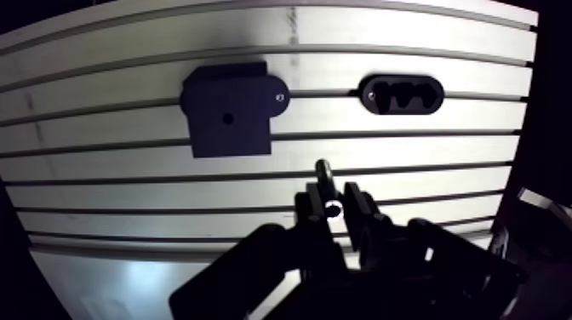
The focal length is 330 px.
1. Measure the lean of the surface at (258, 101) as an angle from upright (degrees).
88
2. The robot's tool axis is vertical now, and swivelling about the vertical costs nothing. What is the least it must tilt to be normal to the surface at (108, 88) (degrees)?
0
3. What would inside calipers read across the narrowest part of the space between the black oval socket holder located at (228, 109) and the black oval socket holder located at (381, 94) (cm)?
7.5
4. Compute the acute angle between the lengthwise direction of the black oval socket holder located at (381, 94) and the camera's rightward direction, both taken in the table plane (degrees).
3
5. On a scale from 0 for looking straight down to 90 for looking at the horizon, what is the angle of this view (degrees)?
27
